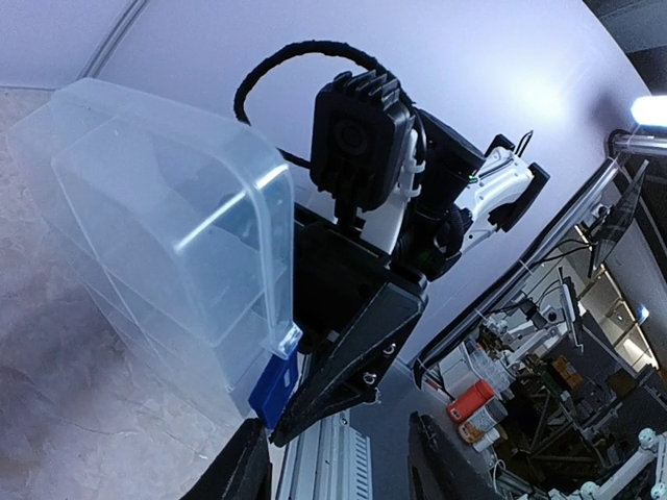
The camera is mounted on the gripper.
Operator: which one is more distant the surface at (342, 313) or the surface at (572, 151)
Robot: The surface at (572, 151) is further away.
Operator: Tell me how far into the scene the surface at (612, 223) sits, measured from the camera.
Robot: 57.3 cm or so.
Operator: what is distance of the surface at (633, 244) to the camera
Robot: It's 345.4 cm away.
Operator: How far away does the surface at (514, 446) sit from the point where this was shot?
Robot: It's roughly 274.5 cm from the lens.
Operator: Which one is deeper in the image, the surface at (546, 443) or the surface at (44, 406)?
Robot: The surface at (546, 443) is the farther one.
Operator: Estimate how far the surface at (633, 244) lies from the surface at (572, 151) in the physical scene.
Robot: About 416.9 cm, straight-line.
